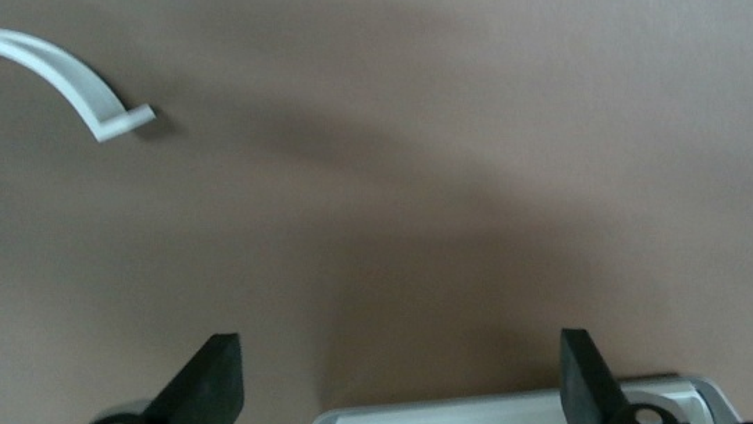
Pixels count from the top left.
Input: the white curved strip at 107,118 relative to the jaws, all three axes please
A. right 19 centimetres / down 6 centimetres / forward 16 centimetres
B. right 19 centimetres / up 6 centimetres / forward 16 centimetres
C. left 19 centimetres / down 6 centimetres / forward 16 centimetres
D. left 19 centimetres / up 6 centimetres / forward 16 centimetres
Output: D
